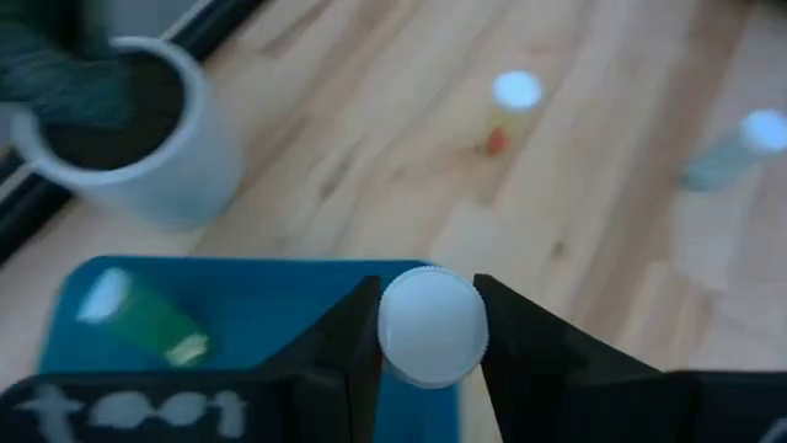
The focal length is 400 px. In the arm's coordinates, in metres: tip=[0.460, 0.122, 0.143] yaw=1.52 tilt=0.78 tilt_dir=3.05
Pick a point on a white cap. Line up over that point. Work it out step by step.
White cap: at (433, 331)
Going straight down, the gripper lands at: (433, 295)
Offset right in the picture: about -0.003 m
Offset up in the picture: about -0.012 m
Picture right, in the arm's axes = (cos(yaw), sin(yaw)) = (cos(1.52), sin(1.52)) = (0.051, 0.999)
Picture up, in the arm's axes = (-sin(yaw), cos(yaw)) = (-0.999, 0.051)
Move = offset right * picture right + offset up * picture up = -0.003 * (0.051, 0.999) + (-0.012) * (-0.999, 0.051) = (0.012, -0.004) m
Target = tip + move = (0.460, 0.122) + (0.012, -0.004) = (0.472, 0.118) m
Distance to move = sqrt(0.012^2 + (-0.004)^2) = 0.013 m
Lined up already (within 0.02 m)? 0.013 < 0.02, so yes
